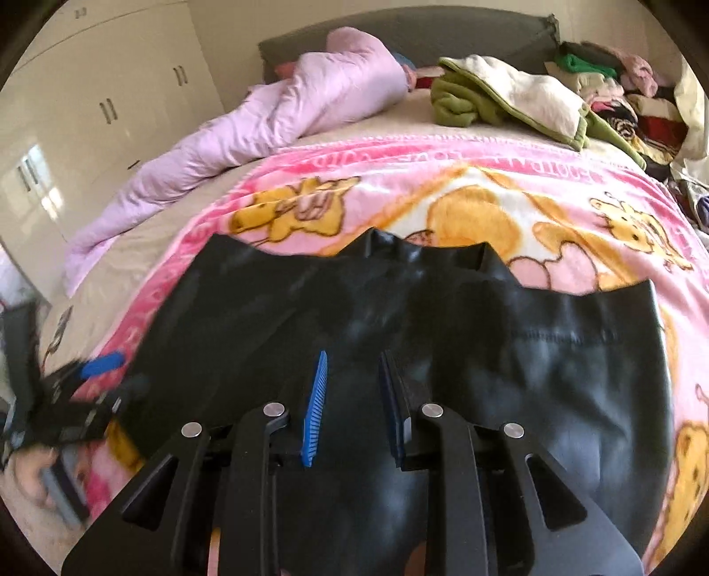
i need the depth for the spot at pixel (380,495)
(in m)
0.117 m.
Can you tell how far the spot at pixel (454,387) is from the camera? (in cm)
15.4 cm.
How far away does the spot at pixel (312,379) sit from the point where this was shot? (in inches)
3.8 in.
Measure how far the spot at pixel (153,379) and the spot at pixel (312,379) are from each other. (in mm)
180 mm.
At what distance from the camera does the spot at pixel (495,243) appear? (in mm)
277 mm.
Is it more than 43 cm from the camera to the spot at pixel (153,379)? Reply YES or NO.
NO.
